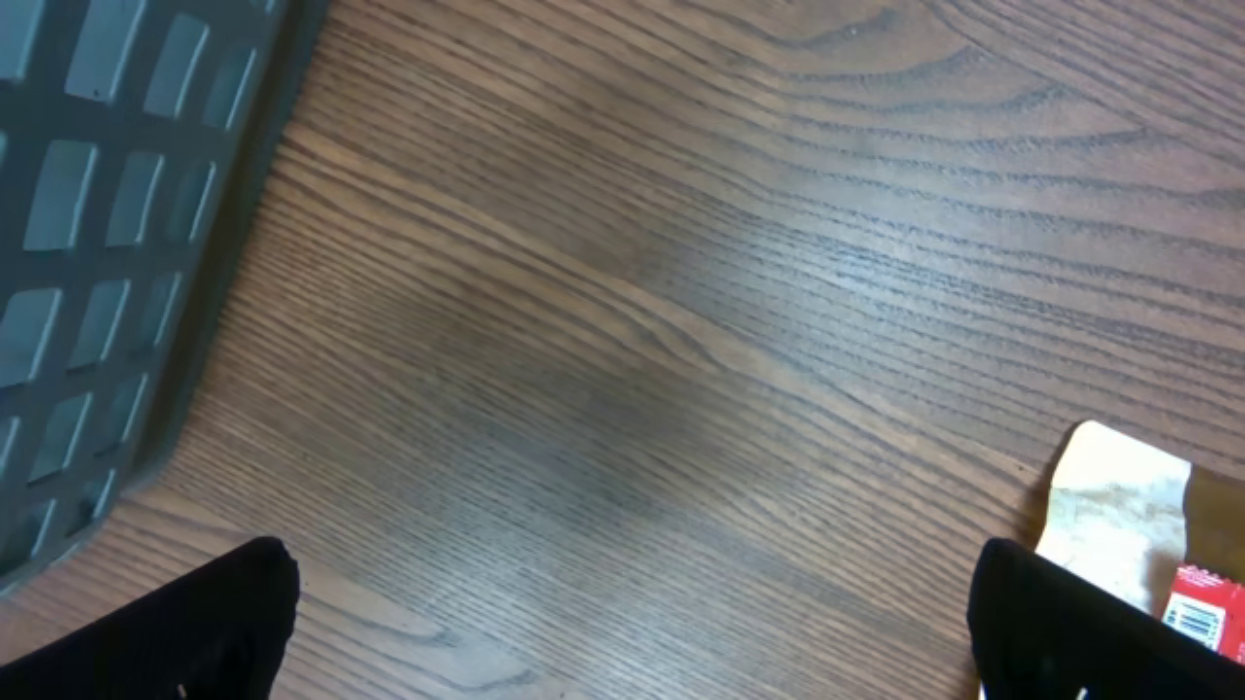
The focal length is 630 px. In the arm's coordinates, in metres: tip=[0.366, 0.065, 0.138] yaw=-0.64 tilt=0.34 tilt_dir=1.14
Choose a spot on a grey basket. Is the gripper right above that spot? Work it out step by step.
Grey basket: at (144, 80)
Going straight down, the gripper lands at: (650, 391)
Offset right in the picture ~ -0.122 m
Offset up in the picture ~ 0.090 m
Picture right, in the arm's axes = (cos(yaw), sin(yaw)) = (cos(-0.64), sin(-0.64)) = (0.802, -0.597)
Picture up, in the arm's axes = (-sin(yaw), cos(yaw)) = (0.597, 0.802)
Move = offset right * picture right + offset up * picture up = -0.122 * (0.802, -0.597) + 0.090 * (0.597, 0.802) = (-0.044, 0.145) m
New position = tip + move = (0.366, 0.065) + (-0.044, 0.145) = (0.322, 0.210) m
Length of the move = sqrt((-0.044)**2 + 0.145**2) = 0.152 m
Lined up (within 0.02 m)? 0.152 >= 0.02, so no
